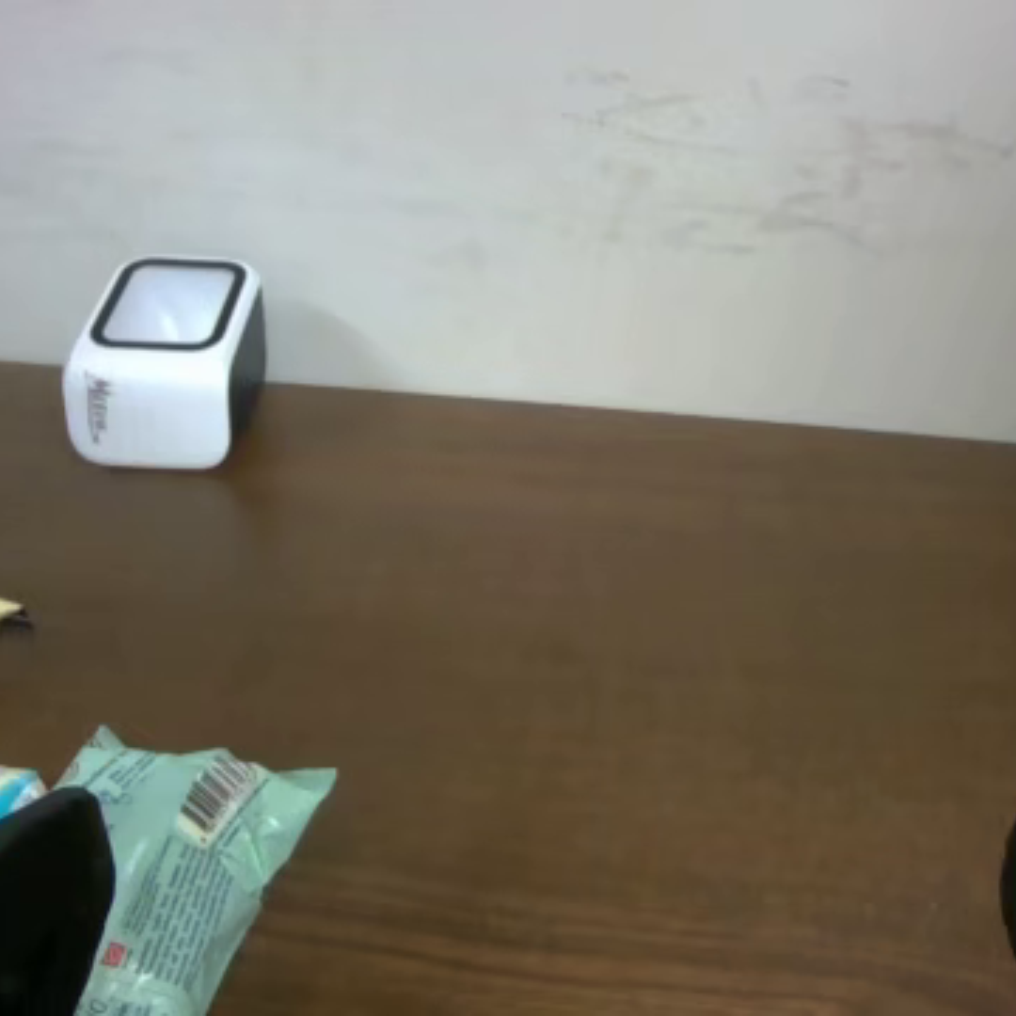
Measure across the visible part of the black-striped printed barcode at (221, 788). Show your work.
Physical size ≈ 2.3 cm
Edges: (190, 825), (244, 763)
Apparent size = √((244 - 190)² + (825 - 763)²) = 82 px
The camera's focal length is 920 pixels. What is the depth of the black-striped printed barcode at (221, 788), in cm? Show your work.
Distance = focal length × physical size / apparent size = 920 × 2.3 / 82 = 25.8 cm
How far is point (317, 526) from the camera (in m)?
0.48
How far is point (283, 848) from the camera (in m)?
0.28
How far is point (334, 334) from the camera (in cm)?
62.8
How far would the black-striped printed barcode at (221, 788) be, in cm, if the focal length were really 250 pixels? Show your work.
Distance = focal length × physical size / apparent size = 250 × 2.3 / 82 = 7.0 cm
